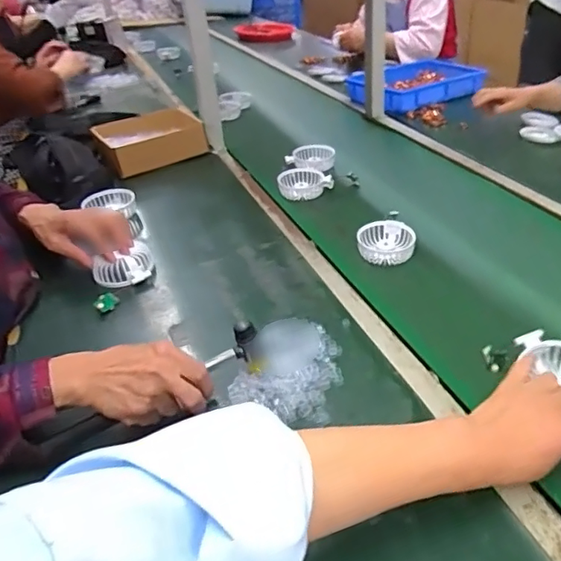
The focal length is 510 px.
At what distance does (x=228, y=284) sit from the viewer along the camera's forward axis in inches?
30.10

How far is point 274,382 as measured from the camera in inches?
23.12

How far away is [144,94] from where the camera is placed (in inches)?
67.27

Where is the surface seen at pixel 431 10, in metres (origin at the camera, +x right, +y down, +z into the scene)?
(0.499, -0.890, 1.551)

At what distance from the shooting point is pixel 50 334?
73.3cm

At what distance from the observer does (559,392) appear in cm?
47.7

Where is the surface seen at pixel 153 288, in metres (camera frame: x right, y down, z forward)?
(-0.187, 0.008, 0.794)

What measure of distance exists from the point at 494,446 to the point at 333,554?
0.162 metres

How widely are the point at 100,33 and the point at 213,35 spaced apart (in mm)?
630

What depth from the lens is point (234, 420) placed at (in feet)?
1.214

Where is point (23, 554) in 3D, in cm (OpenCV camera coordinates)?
(-11.8, 12.5, 26.9)

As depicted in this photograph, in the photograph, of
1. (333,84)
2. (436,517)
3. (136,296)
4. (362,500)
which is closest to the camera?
(362,500)

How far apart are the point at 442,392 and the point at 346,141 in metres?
0.907

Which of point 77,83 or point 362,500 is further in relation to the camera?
point 77,83

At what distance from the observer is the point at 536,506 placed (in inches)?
18.05

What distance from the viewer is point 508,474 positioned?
436mm

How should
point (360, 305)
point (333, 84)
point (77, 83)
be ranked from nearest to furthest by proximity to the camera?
point (360, 305), point (333, 84), point (77, 83)

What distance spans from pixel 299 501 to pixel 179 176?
0.900 m

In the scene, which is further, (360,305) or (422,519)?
(360,305)

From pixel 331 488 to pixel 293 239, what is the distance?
51.9 cm

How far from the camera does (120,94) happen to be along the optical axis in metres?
1.701

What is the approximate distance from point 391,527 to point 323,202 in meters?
0.609
